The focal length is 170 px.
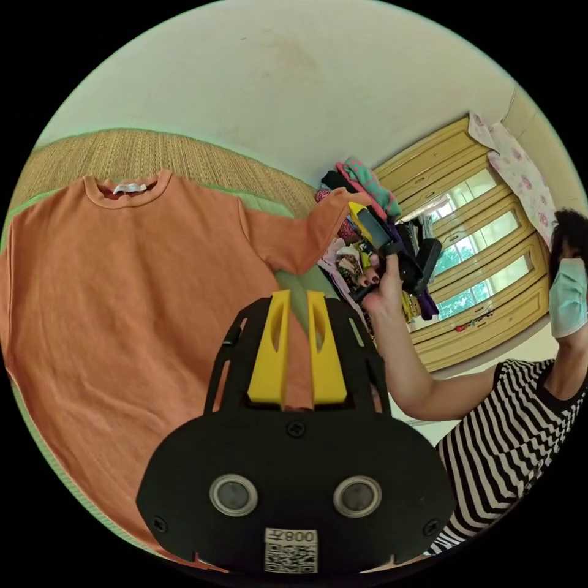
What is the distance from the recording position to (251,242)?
1.764 feet

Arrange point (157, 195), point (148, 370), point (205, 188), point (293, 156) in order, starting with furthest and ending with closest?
point (293, 156), point (205, 188), point (157, 195), point (148, 370)

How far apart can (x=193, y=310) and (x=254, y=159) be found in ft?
3.55

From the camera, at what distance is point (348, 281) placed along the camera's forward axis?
2.898 feet

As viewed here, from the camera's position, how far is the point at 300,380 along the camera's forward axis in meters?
0.45

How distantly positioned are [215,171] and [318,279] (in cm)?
68.4

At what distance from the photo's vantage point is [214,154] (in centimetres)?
61.0

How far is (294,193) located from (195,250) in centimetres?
97.6

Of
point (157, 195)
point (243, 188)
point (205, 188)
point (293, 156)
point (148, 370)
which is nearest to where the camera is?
point (148, 370)

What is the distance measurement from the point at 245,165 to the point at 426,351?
2621 millimetres

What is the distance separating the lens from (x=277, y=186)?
36.98 inches

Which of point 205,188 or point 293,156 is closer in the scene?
point 205,188

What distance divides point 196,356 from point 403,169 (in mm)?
2316

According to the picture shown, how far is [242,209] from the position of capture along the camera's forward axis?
1.792ft

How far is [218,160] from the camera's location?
61.4cm

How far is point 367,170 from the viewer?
3.533 ft

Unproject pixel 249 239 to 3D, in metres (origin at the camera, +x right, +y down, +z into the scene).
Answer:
(-0.152, -0.202, 0.537)

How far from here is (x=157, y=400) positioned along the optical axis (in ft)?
0.75

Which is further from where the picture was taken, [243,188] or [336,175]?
[336,175]

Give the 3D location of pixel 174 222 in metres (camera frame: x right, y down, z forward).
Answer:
(-0.320, -0.206, 0.363)

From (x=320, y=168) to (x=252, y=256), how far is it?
133.6cm

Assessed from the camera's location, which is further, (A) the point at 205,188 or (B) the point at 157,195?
(A) the point at 205,188

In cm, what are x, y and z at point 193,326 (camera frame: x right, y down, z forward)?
(-22.3, 5.6, 33.4)
